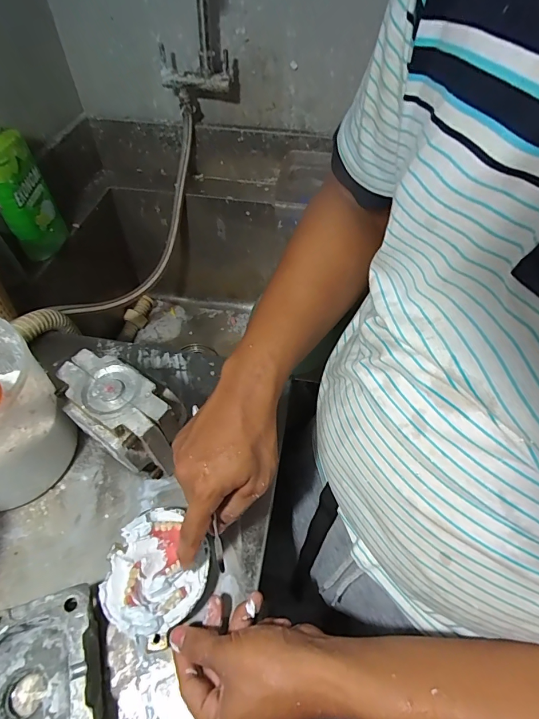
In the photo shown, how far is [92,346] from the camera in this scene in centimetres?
54.6

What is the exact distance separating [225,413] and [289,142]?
0.644 metres

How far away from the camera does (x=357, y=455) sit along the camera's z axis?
0.966 ft

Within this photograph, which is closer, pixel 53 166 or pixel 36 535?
pixel 36 535

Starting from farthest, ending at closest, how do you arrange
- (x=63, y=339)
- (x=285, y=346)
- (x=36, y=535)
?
(x=63, y=339), (x=36, y=535), (x=285, y=346)

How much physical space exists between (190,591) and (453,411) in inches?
10.95

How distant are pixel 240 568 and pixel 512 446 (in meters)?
0.281

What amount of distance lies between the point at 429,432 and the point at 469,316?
7.4cm

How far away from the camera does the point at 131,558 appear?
361 mm

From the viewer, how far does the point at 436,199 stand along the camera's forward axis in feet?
0.744

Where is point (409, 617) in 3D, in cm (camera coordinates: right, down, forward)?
(12.2, 22.6, 33.3)

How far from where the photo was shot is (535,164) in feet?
0.582

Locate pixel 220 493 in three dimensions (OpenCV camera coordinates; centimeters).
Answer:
(-4.0, 10.9, 30.7)

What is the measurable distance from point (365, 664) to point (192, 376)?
364 millimetres

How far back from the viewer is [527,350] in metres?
0.200

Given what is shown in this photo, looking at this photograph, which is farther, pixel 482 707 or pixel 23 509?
pixel 23 509

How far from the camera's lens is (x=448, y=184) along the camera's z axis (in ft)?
0.714

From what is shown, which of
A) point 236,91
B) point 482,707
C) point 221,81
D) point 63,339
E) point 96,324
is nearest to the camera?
point 482,707

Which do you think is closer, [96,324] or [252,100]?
[252,100]

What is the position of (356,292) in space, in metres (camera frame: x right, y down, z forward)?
(0.089, -0.067, 0.403)

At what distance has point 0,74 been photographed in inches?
27.05

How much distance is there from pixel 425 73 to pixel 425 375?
0.182m

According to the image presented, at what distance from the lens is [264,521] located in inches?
16.03
